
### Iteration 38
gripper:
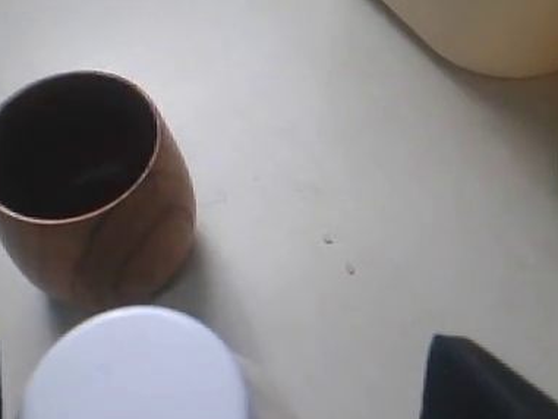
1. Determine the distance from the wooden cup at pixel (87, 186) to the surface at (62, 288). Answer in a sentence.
A straight line from the wooden cup at pixel (87, 186) to the surface at (62, 288) would be 0.051 metres long.

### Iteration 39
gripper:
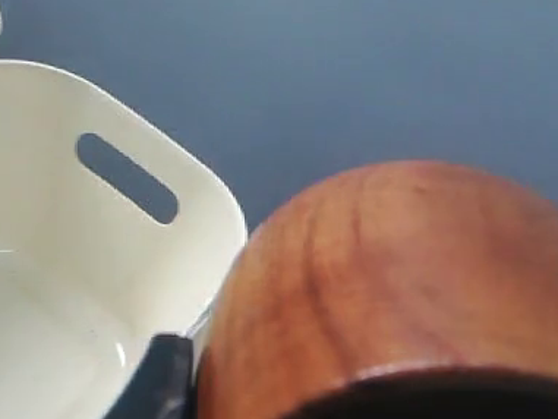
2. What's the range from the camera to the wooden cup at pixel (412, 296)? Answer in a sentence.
In this image, the depth of the wooden cup at pixel (412, 296) is roughly 0.084 metres.
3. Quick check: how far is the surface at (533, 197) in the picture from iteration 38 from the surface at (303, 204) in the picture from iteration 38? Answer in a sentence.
Measured point to point, the surface at (533, 197) in the picture from iteration 38 and the surface at (303, 204) in the picture from iteration 38 are 0.096 metres apart.
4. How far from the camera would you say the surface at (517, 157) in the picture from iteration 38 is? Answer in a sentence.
The distance from the camera to the surface at (517, 157) in the picture from iteration 38 is 0.326 metres.
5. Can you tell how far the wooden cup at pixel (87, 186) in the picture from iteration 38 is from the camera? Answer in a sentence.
Relative to the camera, the wooden cup at pixel (87, 186) in the picture from iteration 38 sits at a depth of 0.289 metres.
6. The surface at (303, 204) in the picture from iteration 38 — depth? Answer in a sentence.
From where the picture was taken, the surface at (303, 204) in the picture from iteration 38 is about 0.318 metres away.
